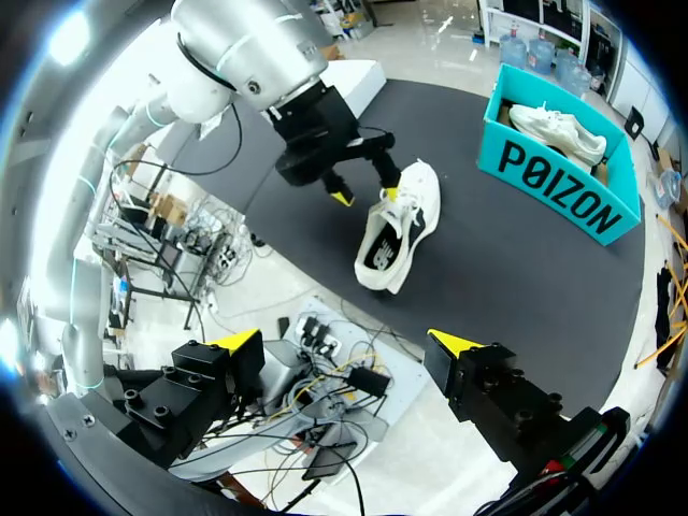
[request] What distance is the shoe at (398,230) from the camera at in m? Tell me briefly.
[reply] Approximately 0.357m.
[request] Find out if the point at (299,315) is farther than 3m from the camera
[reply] no
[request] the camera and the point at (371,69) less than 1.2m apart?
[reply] yes
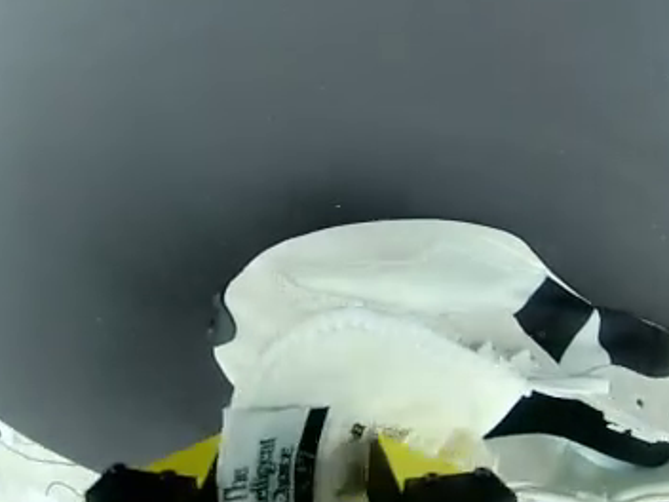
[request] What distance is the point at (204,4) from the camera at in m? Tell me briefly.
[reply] Approximately 0.178m.
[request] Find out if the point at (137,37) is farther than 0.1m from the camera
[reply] yes
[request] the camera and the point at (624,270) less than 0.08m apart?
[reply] no
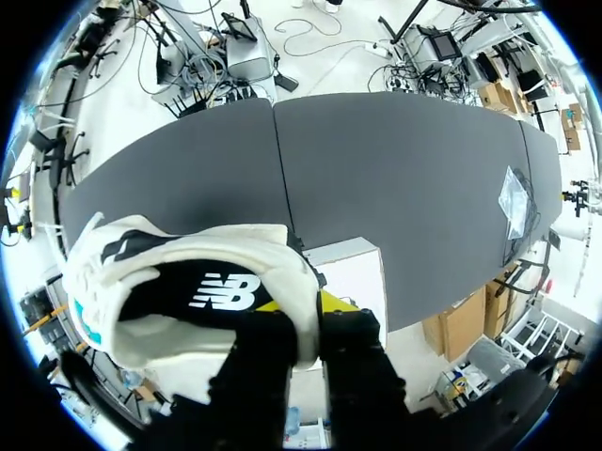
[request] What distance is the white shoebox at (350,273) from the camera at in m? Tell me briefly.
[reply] Approximately 0.366m.
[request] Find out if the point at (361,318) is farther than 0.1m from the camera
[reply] no
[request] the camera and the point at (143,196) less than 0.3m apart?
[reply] no
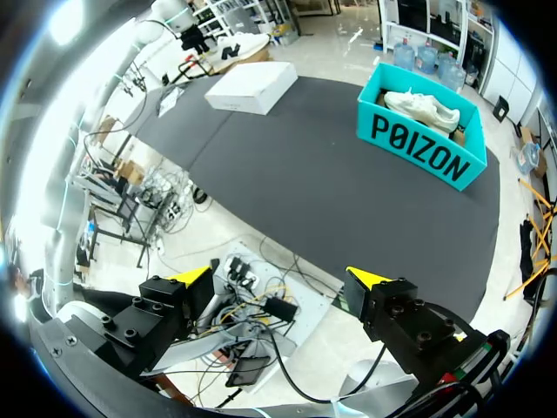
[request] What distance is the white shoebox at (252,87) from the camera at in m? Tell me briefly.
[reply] Approximately 0.646m.
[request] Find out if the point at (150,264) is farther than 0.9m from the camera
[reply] yes
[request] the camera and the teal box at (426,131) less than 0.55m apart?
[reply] yes
